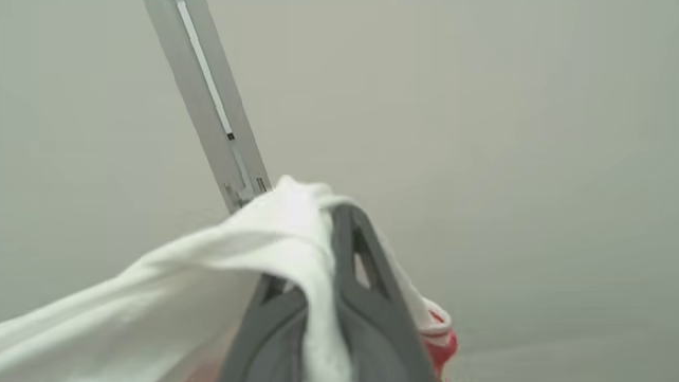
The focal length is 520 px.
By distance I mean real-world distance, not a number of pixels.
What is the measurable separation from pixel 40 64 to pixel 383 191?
0.53m

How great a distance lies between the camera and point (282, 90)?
71.0cm

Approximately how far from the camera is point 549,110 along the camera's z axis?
69.2cm

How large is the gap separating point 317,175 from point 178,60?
250 millimetres

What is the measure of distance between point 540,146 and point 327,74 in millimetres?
302

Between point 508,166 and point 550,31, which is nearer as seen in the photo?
point 550,31

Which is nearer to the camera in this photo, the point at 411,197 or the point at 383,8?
the point at 383,8

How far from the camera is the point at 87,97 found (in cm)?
72.8

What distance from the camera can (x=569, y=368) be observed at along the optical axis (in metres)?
0.52

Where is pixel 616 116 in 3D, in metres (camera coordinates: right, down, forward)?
(0.356, -0.096, 0.689)

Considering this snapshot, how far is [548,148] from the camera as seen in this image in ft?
2.34

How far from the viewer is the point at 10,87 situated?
0.73 m

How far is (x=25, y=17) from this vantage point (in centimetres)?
69.1

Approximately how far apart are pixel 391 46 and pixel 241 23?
0.20 m

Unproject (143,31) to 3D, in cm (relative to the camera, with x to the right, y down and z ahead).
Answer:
(-26.7, -21.7, 68.8)

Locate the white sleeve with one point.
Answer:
(109, 352)

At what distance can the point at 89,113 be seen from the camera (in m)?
0.74

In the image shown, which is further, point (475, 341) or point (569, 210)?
point (475, 341)
